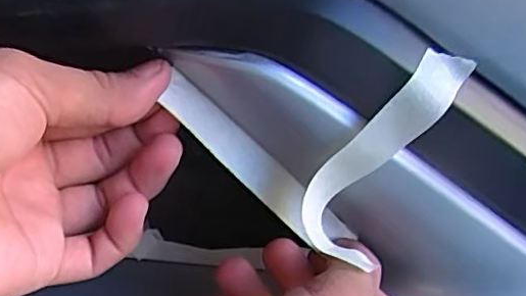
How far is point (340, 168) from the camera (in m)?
0.23
